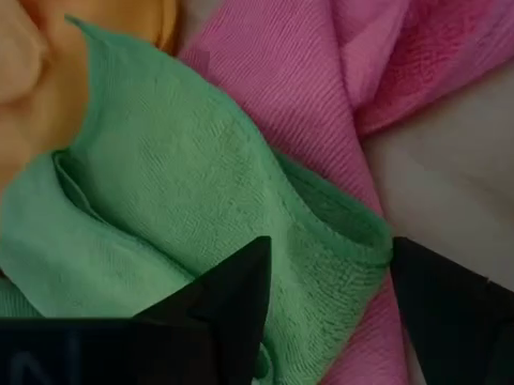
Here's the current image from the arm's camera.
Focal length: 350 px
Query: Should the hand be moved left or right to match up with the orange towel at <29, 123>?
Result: left
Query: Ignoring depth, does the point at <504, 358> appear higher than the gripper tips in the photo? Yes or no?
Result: no
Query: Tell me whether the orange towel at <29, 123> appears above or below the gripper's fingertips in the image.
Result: above
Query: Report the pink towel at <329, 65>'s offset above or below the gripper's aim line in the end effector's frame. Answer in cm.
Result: up: 5.7 centimeters
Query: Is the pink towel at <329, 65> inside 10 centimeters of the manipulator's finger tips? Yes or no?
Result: yes
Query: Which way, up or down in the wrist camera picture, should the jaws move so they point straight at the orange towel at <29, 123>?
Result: up
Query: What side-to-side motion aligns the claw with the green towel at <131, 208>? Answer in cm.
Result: left: 9.6 centimeters
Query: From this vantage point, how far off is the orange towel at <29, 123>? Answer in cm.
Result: around 20.6 centimeters
